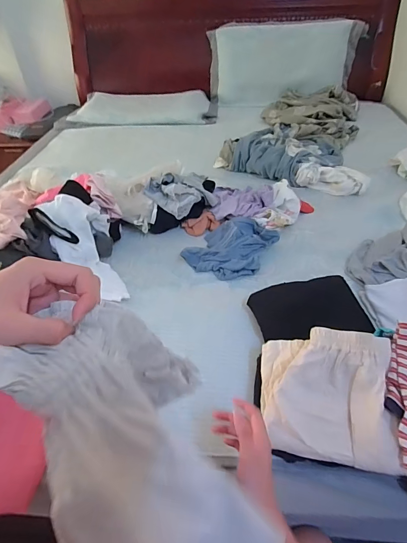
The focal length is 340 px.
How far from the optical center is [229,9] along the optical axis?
5.865 ft

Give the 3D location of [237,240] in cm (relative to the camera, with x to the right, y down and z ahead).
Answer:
(8.9, -8.3, 89.0)

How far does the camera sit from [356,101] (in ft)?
5.602

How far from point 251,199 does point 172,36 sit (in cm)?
137.2

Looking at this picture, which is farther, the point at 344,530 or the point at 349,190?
the point at 349,190

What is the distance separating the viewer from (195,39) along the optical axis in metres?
1.828

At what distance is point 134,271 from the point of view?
0.870 meters

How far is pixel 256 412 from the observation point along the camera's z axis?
1.493ft

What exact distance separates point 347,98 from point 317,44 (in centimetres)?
33.5

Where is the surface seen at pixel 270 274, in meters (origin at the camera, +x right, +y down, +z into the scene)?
(0.167, 0.008, 0.840)

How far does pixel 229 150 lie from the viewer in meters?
1.290

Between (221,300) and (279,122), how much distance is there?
1.157m

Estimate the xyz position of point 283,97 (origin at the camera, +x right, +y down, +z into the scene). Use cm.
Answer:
(43.6, -94.4, 182.7)

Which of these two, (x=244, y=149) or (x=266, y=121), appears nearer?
(x=244, y=149)

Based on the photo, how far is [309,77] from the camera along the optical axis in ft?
6.098

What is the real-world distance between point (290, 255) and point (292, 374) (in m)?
0.444

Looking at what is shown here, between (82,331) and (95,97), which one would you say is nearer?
(82,331)

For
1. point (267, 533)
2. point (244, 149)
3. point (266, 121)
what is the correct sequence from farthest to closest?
point (266, 121) > point (244, 149) > point (267, 533)

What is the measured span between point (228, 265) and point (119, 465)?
2.073 feet

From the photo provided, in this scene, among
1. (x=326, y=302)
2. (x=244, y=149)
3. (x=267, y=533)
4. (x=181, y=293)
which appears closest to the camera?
(x=267, y=533)

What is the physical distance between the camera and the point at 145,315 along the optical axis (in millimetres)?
748

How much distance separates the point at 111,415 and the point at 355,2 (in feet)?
7.400

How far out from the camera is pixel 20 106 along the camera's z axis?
1988 mm
